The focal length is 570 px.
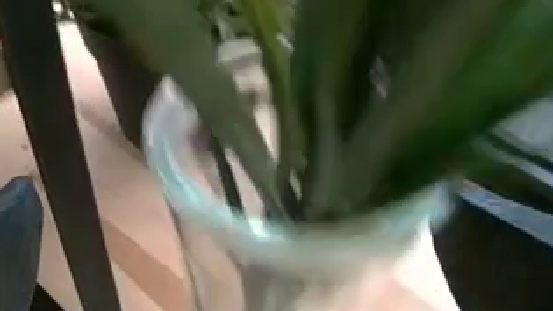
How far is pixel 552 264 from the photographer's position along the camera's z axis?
0.083 meters

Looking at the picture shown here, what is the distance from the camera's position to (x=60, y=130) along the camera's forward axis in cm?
11.0

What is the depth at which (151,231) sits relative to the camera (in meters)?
0.245

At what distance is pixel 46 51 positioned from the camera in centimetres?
9.6

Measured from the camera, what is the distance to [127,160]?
27.3cm

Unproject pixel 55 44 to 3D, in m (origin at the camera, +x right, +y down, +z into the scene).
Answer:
(-0.040, -0.020, 0.097)

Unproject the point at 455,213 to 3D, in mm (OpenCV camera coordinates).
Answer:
(30, 10, 104)

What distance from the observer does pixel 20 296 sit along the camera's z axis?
9.1cm

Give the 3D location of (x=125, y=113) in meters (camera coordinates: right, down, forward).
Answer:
(-0.072, -0.020, 0.263)

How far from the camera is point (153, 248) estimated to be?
0.782 ft

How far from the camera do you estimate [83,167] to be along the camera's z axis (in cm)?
12.1

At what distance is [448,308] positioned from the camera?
230 millimetres
